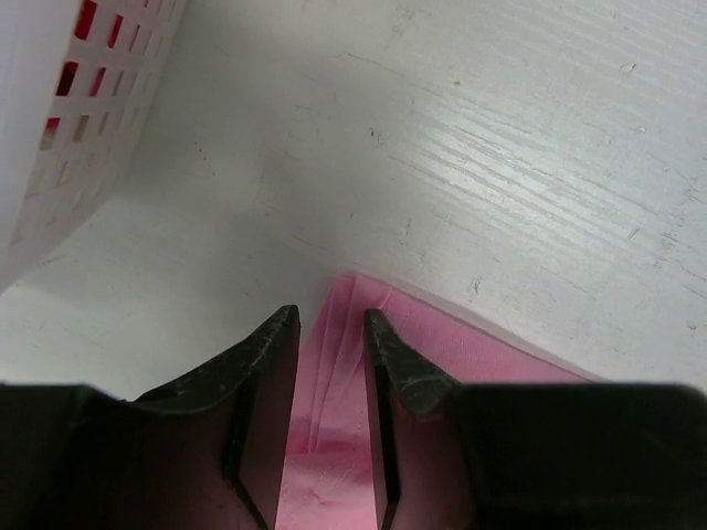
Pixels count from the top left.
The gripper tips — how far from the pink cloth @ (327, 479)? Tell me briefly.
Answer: About 2.9 in straight-line.
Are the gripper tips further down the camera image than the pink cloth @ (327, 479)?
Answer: No.
